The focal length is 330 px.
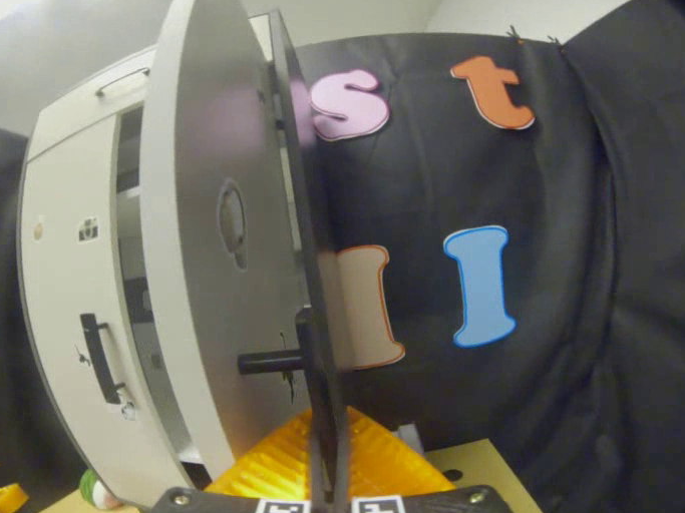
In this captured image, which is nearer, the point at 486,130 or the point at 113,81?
the point at 113,81

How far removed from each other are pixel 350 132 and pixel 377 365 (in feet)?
2.09

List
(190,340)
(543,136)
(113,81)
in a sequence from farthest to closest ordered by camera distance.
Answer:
(543,136), (113,81), (190,340)

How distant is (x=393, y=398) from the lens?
737 millimetres

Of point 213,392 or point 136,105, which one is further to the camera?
point 136,105

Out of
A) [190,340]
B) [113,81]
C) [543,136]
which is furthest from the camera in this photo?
[543,136]

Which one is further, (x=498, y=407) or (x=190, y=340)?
(x=498, y=407)

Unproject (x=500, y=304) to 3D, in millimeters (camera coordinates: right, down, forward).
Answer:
(382, 124, 699)

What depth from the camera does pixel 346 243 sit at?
71.9 centimetres

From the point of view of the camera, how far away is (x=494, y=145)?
691 millimetres

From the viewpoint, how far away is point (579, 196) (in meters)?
0.65

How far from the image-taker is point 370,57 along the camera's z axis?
73.9 centimetres

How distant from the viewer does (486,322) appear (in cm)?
70.4

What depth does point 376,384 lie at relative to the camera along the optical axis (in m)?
0.74

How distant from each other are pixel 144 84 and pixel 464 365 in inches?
36.98

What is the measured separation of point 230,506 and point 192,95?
17.8 cm

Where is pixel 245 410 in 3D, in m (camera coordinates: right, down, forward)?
(-0.043, 0.078, 0.124)

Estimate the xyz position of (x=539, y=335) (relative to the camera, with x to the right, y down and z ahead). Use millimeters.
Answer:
(508, 219, 691)

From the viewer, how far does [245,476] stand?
0.08 meters

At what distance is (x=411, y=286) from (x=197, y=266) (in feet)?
2.10

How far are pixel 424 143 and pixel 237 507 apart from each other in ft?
2.58

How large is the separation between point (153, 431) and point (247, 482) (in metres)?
0.41

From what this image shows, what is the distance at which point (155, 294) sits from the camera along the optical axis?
3.95 inches
